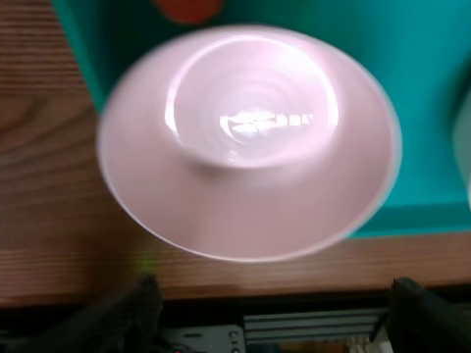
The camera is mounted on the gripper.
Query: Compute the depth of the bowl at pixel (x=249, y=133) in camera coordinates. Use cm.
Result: 17.4 cm
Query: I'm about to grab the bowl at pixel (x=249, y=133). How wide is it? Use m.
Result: 0.114 m
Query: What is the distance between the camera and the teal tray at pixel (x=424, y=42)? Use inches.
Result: 5.9 in
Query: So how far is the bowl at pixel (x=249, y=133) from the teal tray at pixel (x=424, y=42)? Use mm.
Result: 96 mm
